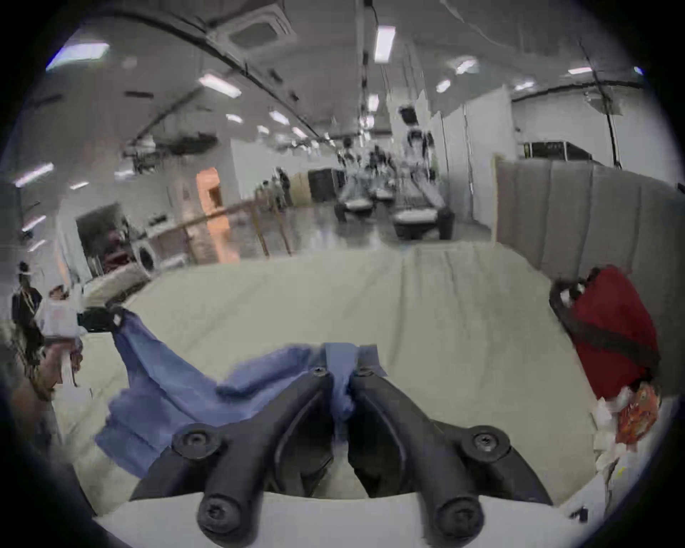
1. Is point (x=319, y=234) located more distant from the camera compared to point (x=231, y=193)? Yes or no?
no
2. From the camera's viewpoint, is point (x=461, y=284) closer in than point (x=441, y=129)? Yes or no?
yes
3. Can you tell if point (x=353, y=208) is more than 2 m away from the camera? Yes or no?
yes
